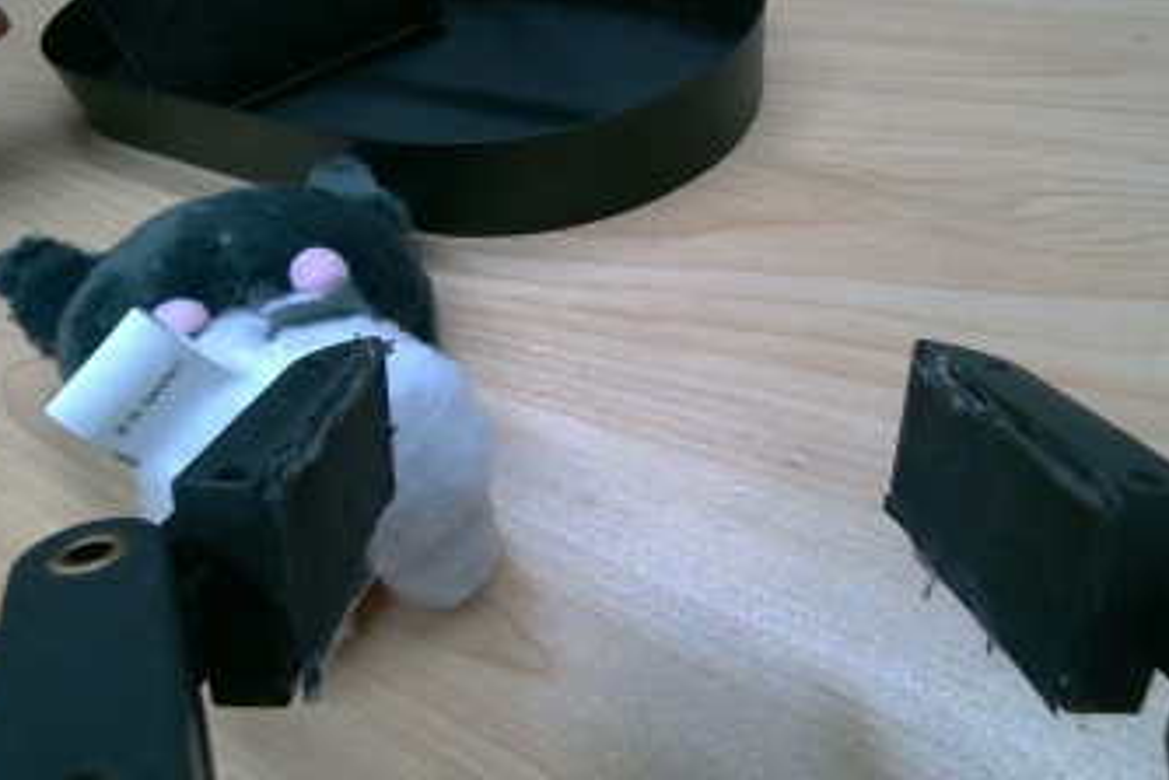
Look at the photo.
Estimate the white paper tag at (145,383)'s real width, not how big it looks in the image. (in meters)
0.018
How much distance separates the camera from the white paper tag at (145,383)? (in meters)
0.100
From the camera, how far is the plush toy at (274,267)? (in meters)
0.139
